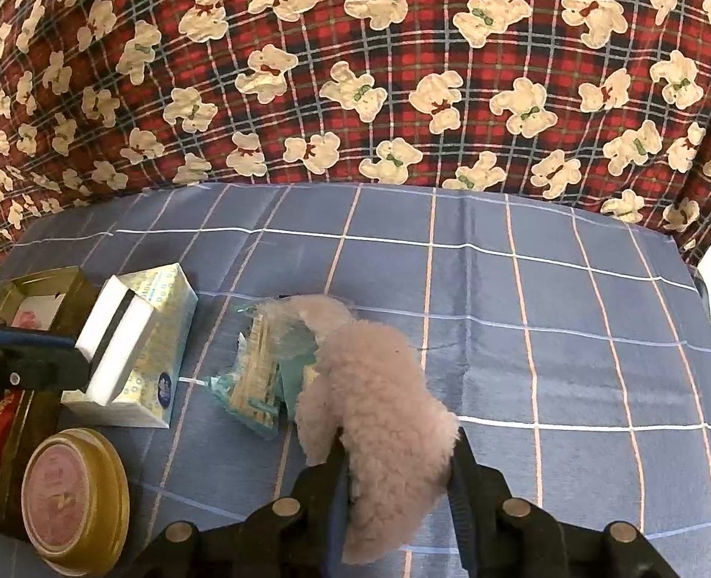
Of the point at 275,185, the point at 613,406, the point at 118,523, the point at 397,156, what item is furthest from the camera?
the point at 275,185

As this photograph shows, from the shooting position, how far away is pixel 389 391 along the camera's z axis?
106 mm

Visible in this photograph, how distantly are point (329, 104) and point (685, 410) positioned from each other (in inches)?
19.21

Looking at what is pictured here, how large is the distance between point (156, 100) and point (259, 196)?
200 millimetres

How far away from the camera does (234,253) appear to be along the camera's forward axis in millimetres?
375

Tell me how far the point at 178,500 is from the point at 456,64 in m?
0.465

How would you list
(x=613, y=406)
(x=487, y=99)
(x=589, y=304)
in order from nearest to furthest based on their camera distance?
(x=613, y=406) → (x=589, y=304) → (x=487, y=99)

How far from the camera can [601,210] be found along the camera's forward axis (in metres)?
0.399

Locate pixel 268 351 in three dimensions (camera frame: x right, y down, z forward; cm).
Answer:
(-6.4, 4.4, 25.5)

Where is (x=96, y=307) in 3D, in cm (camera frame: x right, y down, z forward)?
(-12.1, 0.3, 13.6)

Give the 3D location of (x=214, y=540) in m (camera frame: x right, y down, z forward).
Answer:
(-0.036, 0.057, 0.066)

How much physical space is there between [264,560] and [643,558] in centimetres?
8.1

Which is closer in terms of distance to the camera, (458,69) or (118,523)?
(118,523)

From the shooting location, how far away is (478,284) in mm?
325

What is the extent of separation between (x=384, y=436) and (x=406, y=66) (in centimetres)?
37.1

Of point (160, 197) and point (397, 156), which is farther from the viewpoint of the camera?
point (160, 197)

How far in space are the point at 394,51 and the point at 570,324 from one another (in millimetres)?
327

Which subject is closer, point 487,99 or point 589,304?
point 589,304

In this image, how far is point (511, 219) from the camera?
0.390 metres

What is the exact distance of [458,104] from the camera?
0.355 metres

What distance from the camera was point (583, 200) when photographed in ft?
1.299

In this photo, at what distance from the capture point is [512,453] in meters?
0.216

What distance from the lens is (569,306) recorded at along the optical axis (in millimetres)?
302
